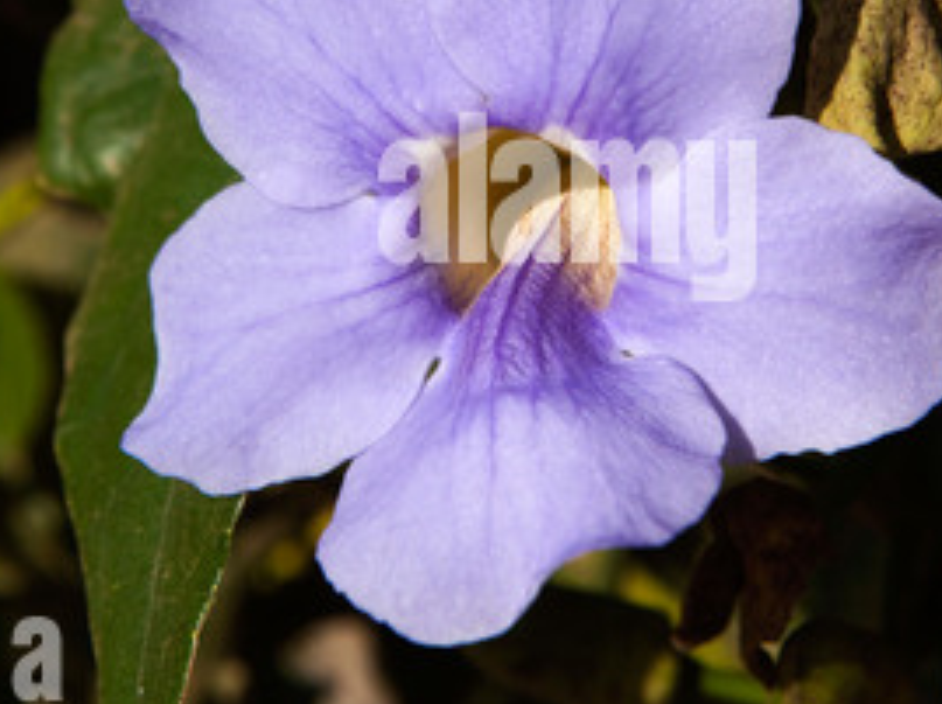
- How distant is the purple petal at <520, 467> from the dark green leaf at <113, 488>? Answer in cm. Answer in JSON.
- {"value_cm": 5.6}
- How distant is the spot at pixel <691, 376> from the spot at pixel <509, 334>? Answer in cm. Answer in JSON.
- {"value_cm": 2.0}
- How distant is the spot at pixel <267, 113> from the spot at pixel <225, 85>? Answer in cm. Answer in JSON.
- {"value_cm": 0.5}
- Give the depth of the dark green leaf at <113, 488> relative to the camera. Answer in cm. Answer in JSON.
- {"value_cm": 26.8}
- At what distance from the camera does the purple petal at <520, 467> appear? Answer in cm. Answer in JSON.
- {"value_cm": 23.2}
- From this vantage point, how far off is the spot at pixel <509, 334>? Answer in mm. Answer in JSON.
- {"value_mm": 247}
